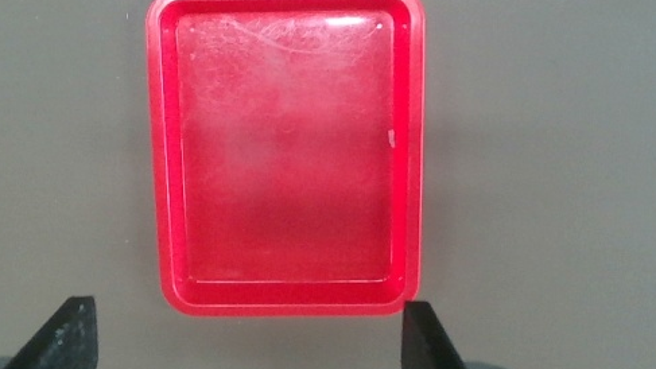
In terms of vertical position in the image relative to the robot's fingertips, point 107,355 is further down.
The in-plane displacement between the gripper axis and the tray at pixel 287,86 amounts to 1 in right and 2 in up.
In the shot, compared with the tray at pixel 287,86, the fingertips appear lower.
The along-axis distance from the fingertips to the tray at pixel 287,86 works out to 15 in.
